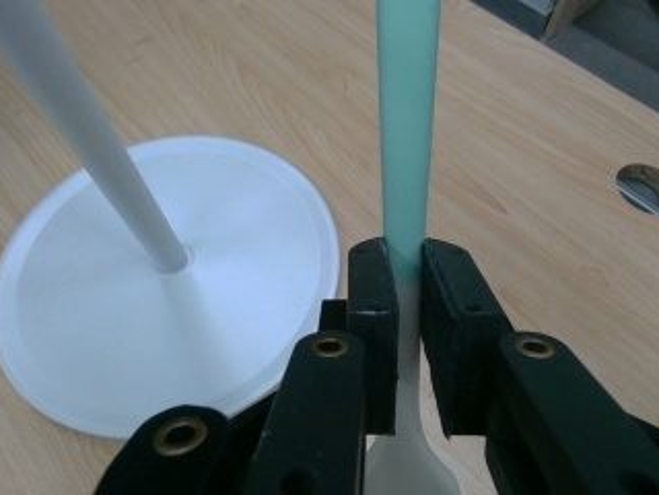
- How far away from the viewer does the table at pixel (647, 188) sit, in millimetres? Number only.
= 338
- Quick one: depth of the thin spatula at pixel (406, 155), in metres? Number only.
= 0.085
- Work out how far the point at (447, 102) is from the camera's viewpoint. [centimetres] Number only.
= 37.2
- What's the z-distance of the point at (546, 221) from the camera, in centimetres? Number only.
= 31.1
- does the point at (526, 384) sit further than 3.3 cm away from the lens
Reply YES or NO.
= YES
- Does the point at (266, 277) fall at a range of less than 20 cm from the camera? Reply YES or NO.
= NO
